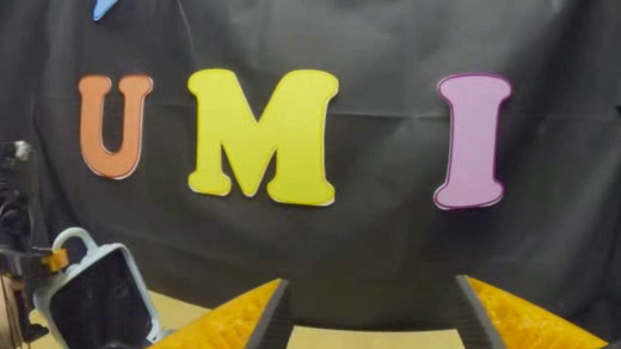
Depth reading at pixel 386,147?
Somewhere near 770 mm.
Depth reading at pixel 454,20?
Somewhere near 716 mm.
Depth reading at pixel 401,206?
Somewhere near 787 mm.
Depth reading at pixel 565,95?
Somewhere near 733 mm.
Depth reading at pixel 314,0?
Somewhere near 757 mm.
